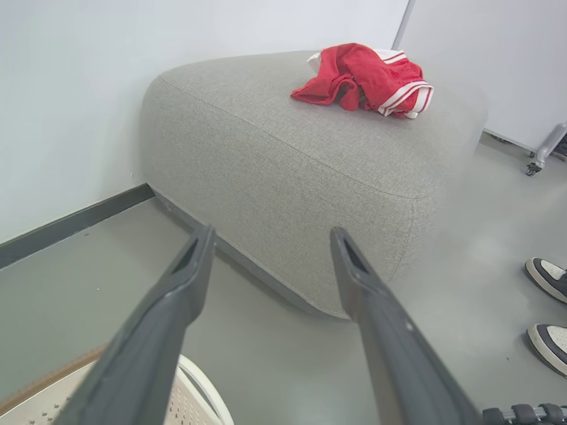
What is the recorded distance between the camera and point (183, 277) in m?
0.08

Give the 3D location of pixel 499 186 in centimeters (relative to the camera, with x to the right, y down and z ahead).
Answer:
(92.0, -11.0, 123.0)

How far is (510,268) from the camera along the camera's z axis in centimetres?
81.2

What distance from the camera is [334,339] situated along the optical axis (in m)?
0.53

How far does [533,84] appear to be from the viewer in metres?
1.39

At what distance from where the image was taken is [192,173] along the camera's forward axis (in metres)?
0.47

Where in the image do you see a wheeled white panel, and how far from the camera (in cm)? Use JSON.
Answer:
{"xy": [540, 159], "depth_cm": 141.2}

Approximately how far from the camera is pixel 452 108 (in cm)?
62.3

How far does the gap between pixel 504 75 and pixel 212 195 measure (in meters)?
1.68

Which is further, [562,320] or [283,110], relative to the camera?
[562,320]

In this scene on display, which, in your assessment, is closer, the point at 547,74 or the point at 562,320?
the point at 562,320

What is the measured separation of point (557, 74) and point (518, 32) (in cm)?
26.3

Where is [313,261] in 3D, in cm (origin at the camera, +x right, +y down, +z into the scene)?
(4.3, 7.0, 40.6)

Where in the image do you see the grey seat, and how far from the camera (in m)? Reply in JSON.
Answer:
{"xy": [303, 153], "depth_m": 0.383}

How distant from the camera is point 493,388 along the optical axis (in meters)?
0.52

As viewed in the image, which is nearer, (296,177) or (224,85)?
(296,177)

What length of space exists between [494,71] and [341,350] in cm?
163.6

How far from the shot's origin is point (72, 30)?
404 mm

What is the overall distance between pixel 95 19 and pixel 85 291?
449mm
